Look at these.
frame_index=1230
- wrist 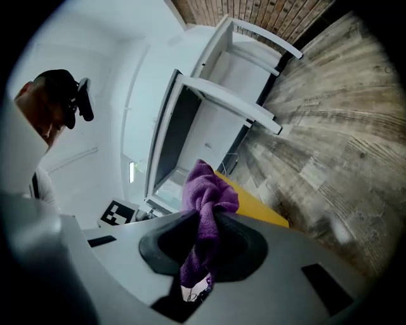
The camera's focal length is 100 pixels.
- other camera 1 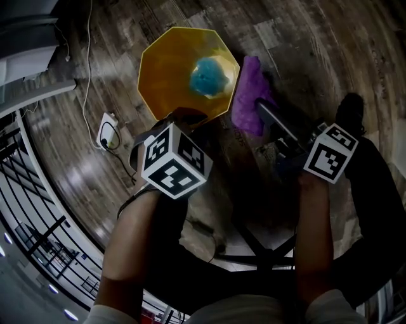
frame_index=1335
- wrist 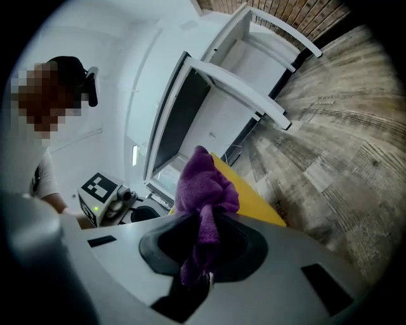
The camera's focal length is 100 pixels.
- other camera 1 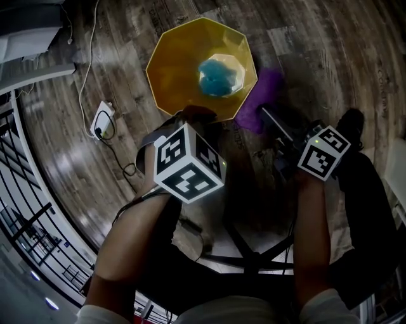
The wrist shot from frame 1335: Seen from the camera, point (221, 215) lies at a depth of 9 cm.
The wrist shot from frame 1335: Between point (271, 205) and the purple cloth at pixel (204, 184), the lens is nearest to the purple cloth at pixel (204, 184).
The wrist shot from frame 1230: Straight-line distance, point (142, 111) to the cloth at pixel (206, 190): 183 cm.
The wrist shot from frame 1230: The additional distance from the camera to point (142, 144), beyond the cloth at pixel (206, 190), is 145 cm.
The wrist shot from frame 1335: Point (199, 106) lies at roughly 112 cm from the camera.
